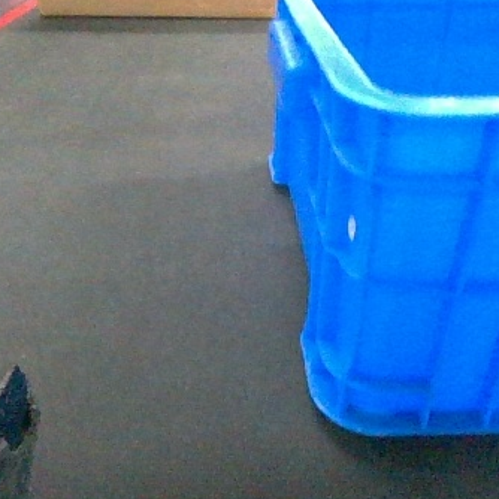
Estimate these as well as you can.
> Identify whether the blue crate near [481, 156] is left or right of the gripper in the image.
right
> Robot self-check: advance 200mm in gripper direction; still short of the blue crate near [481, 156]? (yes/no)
no
